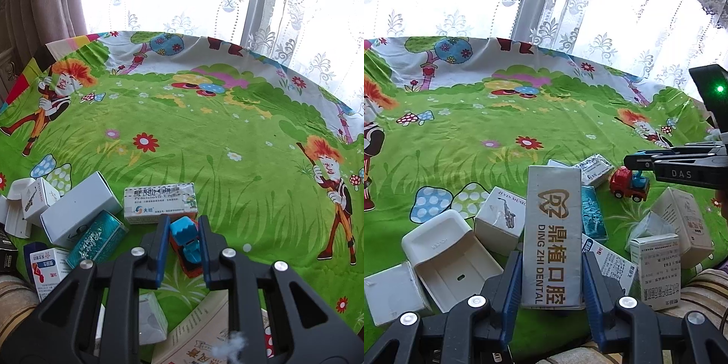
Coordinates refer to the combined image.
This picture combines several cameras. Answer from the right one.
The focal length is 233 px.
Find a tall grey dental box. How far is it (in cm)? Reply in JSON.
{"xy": [552, 222], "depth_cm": 12.0}
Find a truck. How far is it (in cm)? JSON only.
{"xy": [630, 184], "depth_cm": 28.3}
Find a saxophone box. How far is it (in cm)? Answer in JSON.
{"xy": [500, 219], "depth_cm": 18.7}
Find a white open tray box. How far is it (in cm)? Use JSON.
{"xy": [449, 259], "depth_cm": 18.4}
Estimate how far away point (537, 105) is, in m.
0.433
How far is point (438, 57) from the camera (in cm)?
42.2
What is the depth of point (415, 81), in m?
0.377
